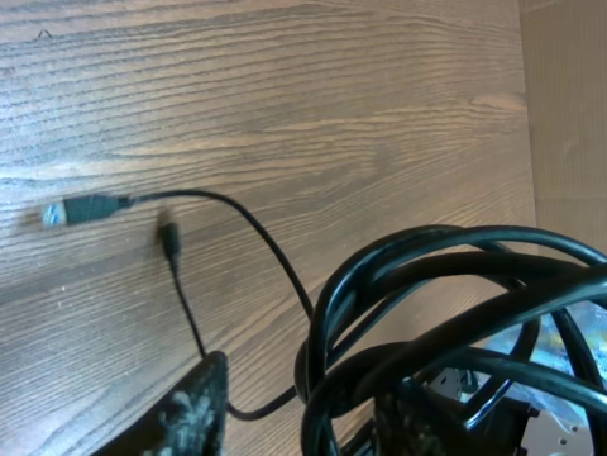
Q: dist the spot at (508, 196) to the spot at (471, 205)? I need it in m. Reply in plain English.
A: In the real scene, the spot at (508, 196) and the spot at (471, 205) are separated by 0.164 m, point to point.
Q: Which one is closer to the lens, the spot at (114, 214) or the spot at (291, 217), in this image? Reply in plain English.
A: Checking the spot at (114, 214) against the spot at (291, 217), the one with less depth is the spot at (114, 214).
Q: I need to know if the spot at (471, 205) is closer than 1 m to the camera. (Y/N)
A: Y
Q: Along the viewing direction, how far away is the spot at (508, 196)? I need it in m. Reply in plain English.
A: In this image, the depth of the spot at (508, 196) is roughly 0.791 m.
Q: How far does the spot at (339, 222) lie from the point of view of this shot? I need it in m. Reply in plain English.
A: The spot at (339, 222) is at a depth of 0.463 m.
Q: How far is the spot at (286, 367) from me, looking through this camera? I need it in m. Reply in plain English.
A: The estimated depth of the spot at (286, 367) from the camera is 0.414 m.
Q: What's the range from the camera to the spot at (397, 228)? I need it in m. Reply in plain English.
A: The distance between the camera and the spot at (397, 228) comes out to 0.541 m.
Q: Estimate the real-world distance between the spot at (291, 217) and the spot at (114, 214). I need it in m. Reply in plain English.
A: Between the spot at (291, 217) and the spot at (114, 214), the distance is 0.171 m.
